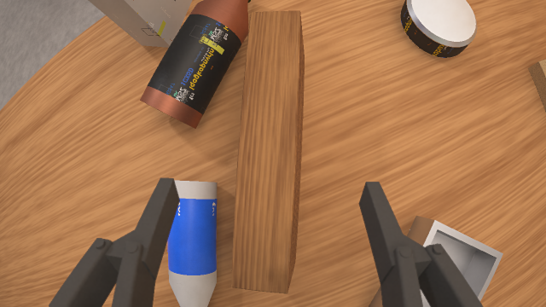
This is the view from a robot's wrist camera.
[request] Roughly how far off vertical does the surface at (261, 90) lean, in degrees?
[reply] 90
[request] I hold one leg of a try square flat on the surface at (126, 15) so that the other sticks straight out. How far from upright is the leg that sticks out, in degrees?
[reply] 90
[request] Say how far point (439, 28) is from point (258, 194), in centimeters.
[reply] 23.5
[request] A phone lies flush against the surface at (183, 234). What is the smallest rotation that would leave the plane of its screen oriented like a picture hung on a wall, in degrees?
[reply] 84
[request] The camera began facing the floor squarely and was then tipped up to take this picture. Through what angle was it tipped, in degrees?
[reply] 11
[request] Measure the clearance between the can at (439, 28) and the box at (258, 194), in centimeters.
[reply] 11.6
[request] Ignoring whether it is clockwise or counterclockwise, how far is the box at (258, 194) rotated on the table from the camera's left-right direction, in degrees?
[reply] 87
